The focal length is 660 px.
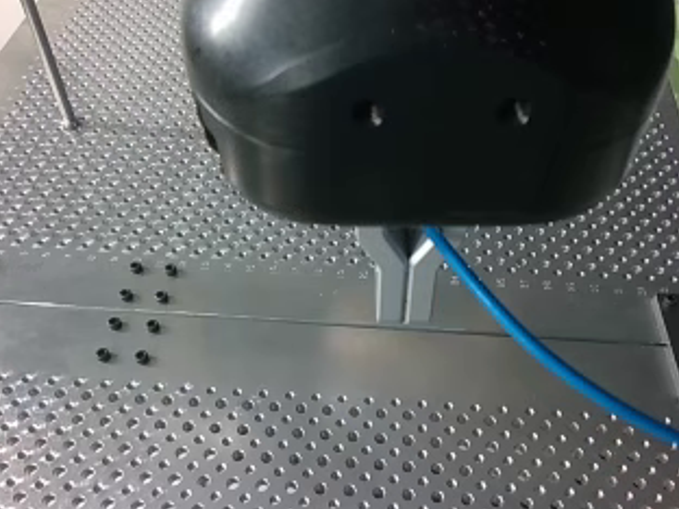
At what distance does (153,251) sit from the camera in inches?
23.49

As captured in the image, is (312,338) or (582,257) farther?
(582,257)

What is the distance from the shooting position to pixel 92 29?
843 millimetres

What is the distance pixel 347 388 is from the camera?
0.501 m

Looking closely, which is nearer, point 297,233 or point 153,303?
point 153,303

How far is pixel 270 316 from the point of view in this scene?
547 millimetres

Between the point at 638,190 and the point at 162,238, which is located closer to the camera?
the point at 162,238

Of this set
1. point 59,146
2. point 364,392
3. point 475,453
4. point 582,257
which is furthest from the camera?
point 59,146

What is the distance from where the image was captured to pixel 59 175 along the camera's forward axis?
66.2 cm

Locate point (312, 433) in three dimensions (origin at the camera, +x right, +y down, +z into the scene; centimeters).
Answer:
(-2.0, 13.0, 47.5)

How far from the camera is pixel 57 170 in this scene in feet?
2.189

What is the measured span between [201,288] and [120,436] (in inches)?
5.60

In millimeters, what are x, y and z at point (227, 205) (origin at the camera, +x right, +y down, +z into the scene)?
(-107, -47, 635)

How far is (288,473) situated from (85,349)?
194 millimetres

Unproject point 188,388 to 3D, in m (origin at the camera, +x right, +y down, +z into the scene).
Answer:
(-0.115, 0.102, 0.504)

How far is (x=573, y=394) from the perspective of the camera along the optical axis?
0.497m

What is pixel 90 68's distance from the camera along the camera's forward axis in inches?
30.98

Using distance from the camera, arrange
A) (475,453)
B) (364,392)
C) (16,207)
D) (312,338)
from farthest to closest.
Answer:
(16,207), (312,338), (364,392), (475,453)

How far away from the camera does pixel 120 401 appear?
0.494 m

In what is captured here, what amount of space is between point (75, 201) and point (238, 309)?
211 mm

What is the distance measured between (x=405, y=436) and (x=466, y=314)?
124mm

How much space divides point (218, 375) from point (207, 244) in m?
0.141

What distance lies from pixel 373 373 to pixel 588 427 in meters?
0.163
